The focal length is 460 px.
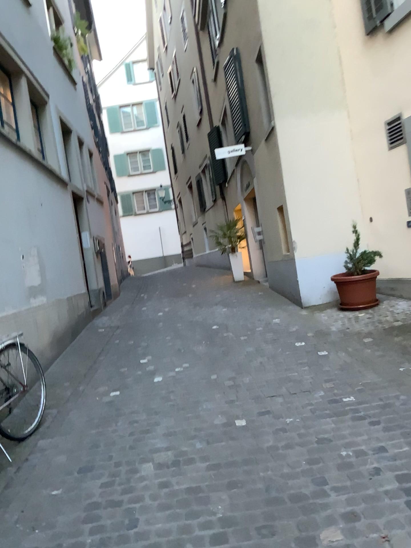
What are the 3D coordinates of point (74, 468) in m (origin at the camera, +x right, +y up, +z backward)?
(-0.78, -1.22, -2.76)

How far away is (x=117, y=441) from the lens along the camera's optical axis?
3064 millimetres

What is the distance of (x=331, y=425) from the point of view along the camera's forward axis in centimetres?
286

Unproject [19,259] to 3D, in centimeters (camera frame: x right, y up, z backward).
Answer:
(-183, 9, -450)

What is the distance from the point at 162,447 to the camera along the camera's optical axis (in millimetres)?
2883

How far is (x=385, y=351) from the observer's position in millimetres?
4109

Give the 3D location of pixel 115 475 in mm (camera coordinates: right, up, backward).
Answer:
(-511, -1192, -2619)

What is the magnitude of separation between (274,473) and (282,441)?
350 millimetres

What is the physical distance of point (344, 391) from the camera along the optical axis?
3357mm

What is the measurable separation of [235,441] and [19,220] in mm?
3118

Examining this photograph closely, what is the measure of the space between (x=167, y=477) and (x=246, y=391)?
1260mm

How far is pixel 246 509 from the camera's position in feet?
7.05

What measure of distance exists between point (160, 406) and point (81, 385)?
3.90 feet

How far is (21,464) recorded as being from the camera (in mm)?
2906

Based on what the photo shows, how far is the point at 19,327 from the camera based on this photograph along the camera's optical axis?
445 cm

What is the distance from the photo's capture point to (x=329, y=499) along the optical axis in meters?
2.14
